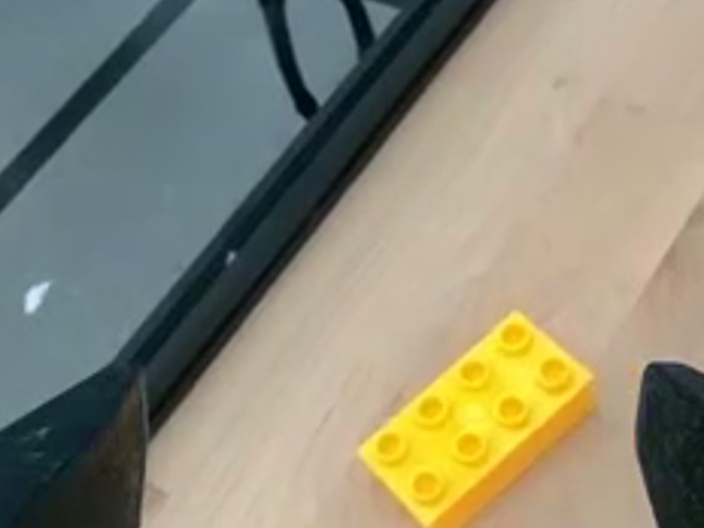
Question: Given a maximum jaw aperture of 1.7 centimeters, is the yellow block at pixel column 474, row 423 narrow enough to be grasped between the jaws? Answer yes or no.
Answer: No.

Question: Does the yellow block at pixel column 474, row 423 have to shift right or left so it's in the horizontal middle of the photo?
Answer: Left.

